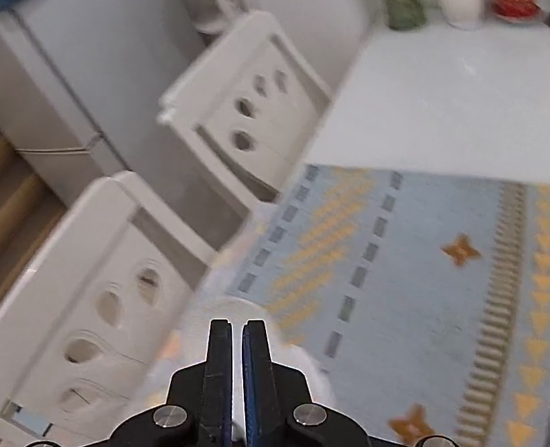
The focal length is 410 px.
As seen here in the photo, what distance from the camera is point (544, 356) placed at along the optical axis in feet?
1.005

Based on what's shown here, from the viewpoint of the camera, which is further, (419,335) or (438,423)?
(419,335)

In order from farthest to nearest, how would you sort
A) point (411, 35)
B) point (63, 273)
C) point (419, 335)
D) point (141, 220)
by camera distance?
point (411, 35)
point (141, 220)
point (63, 273)
point (419, 335)

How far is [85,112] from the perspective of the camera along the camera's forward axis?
0.921m

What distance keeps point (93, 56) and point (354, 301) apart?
0.872 metres

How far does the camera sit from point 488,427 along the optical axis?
0.289m

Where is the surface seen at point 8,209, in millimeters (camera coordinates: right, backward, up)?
(-988, -1308, 56)

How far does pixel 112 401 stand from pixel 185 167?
0.858 metres

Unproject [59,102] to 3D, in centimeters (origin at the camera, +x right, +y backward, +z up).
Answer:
(-50.9, -86.1, 29.4)

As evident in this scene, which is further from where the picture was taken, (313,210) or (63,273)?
(313,210)

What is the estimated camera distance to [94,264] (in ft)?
1.516

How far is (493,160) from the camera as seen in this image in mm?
495

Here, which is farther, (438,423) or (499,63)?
(499,63)

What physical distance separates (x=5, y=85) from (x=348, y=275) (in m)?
1.003

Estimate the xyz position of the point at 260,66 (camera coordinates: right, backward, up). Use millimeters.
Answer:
(-23, -729, 291)

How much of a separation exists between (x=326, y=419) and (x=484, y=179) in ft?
1.595

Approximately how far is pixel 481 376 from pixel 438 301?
0.093m

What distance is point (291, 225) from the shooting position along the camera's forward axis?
0.537m

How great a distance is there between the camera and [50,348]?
1.352 feet

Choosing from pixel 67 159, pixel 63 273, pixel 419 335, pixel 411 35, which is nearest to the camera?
pixel 419 335

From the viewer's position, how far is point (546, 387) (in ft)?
0.948

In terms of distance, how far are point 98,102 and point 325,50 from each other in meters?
0.571

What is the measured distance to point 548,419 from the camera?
269 millimetres
